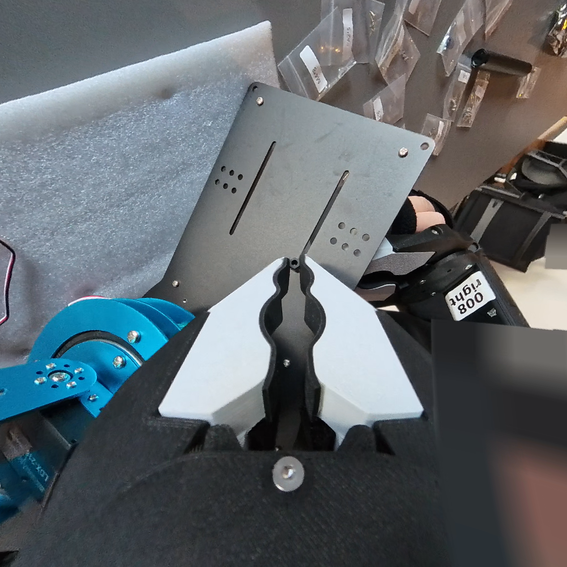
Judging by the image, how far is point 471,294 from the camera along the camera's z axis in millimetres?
220

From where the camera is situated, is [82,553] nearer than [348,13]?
Yes

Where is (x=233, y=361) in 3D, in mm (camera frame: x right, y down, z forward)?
(-14, 22, 78)

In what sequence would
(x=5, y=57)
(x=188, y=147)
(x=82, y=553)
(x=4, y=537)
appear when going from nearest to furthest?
(x=82, y=553) < (x=5, y=57) < (x=188, y=147) < (x=4, y=537)

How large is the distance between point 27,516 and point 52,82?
190 millimetres

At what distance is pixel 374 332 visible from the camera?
3.34 inches

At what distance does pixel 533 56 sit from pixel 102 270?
63.5cm

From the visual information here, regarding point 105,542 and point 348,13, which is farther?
point 348,13

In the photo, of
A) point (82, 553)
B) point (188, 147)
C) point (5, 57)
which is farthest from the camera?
point (188, 147)

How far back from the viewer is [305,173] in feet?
0.565

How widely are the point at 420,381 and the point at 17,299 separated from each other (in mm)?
223

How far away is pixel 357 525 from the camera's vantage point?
0.043 metres

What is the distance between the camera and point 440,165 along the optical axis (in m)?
0.390

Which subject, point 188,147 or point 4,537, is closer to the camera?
point 188,147

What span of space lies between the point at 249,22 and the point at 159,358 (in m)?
0.209

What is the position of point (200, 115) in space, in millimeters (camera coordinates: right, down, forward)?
(-53, -110, 182)

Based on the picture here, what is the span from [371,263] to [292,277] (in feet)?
0.181

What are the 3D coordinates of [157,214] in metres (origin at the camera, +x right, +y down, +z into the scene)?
(-0.087, -0.048, 0.196)

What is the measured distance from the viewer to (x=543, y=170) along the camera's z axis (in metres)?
2.454

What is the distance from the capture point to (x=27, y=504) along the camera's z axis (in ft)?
0.350

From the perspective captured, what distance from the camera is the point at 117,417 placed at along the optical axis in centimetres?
6.6

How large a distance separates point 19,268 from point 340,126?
0.679ft

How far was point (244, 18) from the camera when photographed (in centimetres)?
17.1
